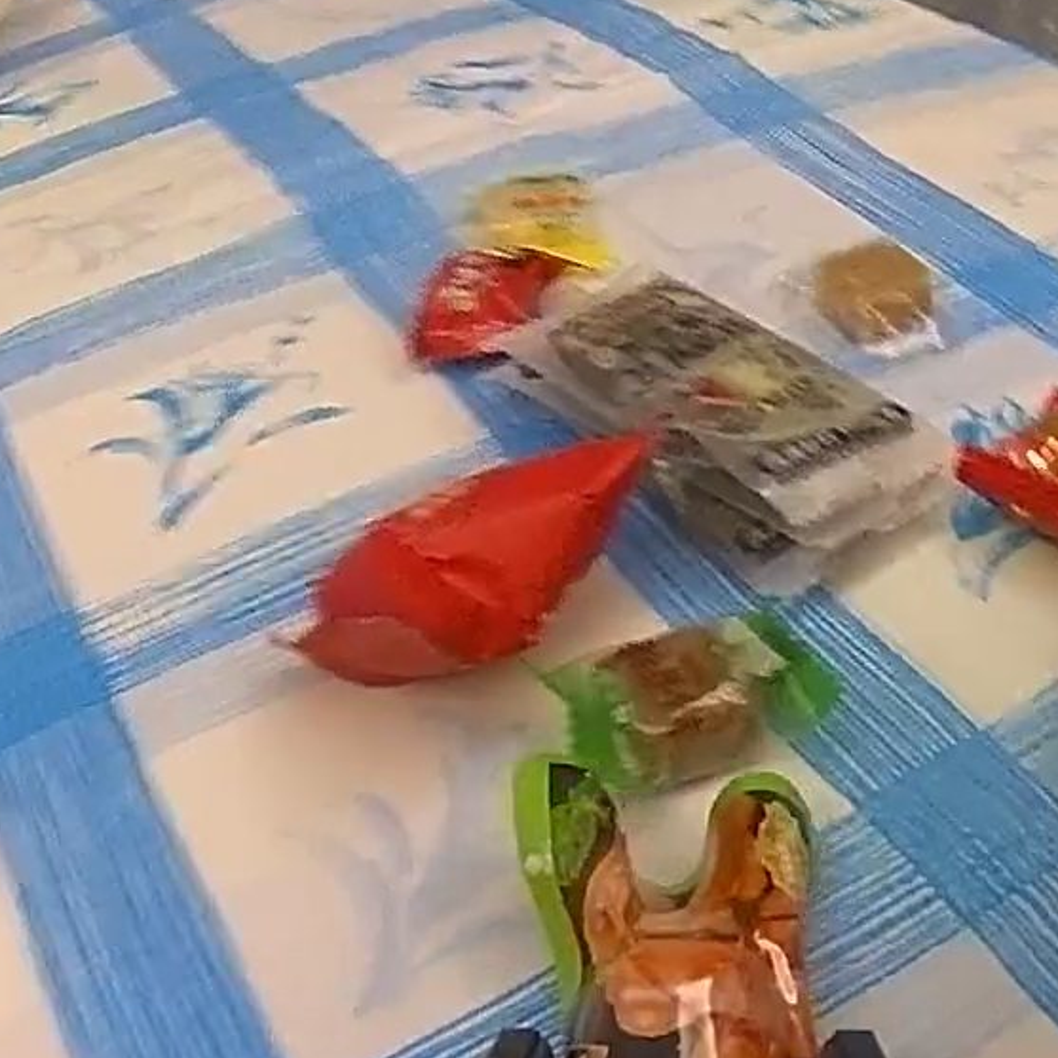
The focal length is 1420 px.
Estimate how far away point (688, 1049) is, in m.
0.139
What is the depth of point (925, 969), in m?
0.193
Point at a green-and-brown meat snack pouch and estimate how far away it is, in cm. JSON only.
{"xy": [688, 1038], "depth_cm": 14.0}
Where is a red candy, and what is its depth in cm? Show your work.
Location: (479, 563)
Endpoints: (295, 639), (616, 521)
Size in pixels = √((616 - 295)² + (639 - 521)²) = 342 px
Actual size ≈ 5.4 cm
Distance = focal length × actual size / size in pixels = 1420 × 5.4 / 342 = 22.4 cm
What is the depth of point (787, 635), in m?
0.220
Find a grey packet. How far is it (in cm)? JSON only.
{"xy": [745, 411], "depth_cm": 24.5}
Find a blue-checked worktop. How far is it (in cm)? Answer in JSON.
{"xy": [10, 734], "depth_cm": 22.1}
